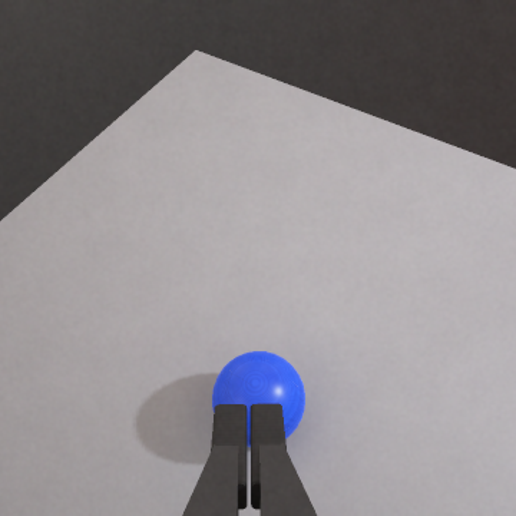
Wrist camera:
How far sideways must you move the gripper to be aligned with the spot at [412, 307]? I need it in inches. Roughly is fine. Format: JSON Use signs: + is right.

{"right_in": 5}

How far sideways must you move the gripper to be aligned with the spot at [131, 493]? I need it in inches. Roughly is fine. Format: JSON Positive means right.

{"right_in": -3}

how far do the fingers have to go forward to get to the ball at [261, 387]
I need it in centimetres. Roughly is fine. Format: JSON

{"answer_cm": 14}

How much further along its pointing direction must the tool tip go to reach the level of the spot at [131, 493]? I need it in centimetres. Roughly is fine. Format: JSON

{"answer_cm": 14}

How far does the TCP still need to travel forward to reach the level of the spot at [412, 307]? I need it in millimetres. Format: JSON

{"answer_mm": 240}

